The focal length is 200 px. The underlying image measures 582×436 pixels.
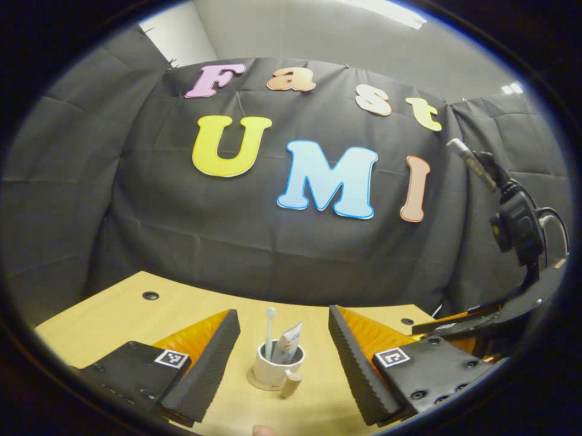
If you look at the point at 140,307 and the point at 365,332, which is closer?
the point at 365,332

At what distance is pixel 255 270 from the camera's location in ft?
2.48

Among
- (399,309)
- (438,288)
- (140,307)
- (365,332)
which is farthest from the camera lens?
(438,288)

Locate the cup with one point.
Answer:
[277, 367]

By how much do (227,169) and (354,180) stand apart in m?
0.55

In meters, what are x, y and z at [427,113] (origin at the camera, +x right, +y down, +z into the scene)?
(0.846, -0.732, 0.781)

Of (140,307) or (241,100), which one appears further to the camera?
(241,100)

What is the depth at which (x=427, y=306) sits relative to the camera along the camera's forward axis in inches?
30.39

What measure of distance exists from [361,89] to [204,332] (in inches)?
49.33

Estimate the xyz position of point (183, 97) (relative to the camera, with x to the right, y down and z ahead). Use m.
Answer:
(-0.627, -0.818, 0.781)

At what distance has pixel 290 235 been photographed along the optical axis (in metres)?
0.76

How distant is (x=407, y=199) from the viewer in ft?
2.50

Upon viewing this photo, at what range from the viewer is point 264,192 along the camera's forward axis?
2.537ft

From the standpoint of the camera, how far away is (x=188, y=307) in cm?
46.1

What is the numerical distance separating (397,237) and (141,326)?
100.1 centimetres

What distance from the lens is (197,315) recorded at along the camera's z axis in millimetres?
437

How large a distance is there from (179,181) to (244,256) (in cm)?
48.7

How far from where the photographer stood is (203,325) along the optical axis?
102 mm
